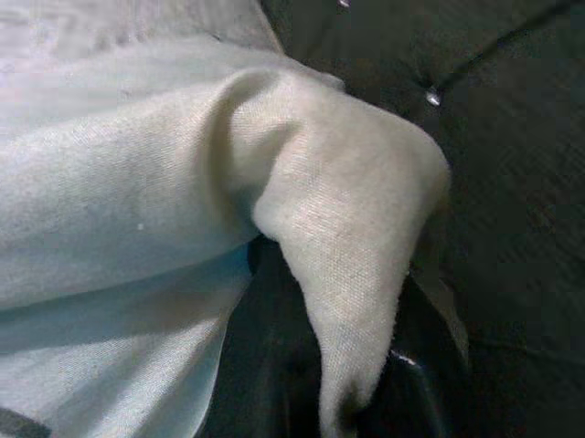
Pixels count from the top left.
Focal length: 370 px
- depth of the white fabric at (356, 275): 0.057 metres
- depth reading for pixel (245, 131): 0.064 metres
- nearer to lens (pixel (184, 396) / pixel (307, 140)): pixel (307, 140)
